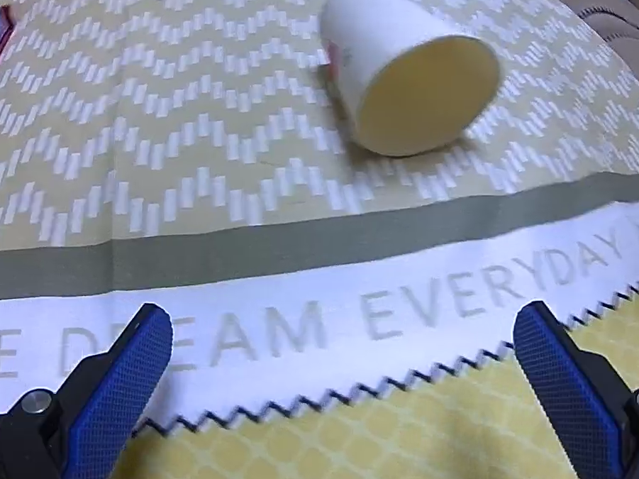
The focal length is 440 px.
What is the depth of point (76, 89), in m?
0.20
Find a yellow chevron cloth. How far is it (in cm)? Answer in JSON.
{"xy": [130, 122], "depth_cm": 19.2}
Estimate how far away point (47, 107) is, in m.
0.19
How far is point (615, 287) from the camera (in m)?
0.17
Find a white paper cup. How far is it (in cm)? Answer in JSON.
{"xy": [410, 79], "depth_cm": 17.4}
